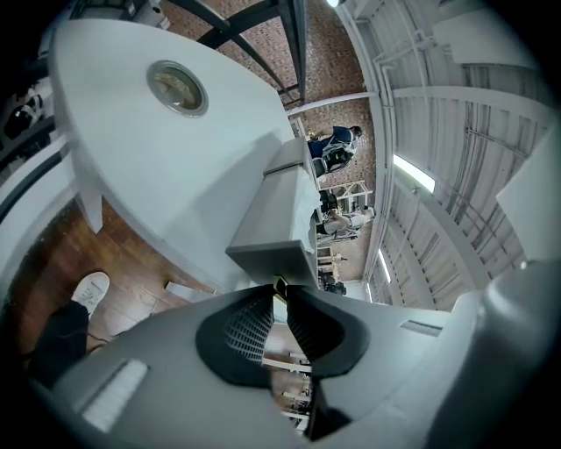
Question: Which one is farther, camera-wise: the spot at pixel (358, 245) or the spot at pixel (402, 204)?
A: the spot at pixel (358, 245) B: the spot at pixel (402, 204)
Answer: A

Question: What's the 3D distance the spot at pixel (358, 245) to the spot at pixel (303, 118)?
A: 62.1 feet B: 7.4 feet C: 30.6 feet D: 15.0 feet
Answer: D

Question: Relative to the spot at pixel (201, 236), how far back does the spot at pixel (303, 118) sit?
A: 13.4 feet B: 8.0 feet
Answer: B

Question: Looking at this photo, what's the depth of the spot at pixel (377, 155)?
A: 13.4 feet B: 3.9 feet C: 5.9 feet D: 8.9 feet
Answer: D

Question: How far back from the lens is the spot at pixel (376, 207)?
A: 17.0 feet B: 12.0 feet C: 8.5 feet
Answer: B

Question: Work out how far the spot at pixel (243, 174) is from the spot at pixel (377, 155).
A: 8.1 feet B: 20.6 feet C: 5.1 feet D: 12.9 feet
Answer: D

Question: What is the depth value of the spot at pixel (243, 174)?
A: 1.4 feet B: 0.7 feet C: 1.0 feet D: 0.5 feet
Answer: D

